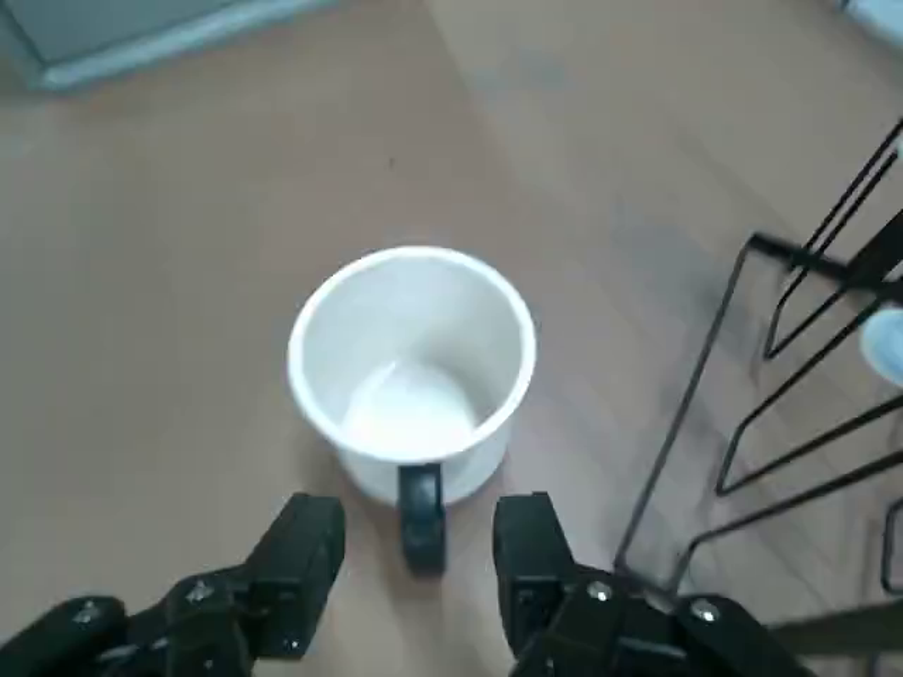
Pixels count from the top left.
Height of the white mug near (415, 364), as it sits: 88 mm
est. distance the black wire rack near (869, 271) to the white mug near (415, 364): 269 mm
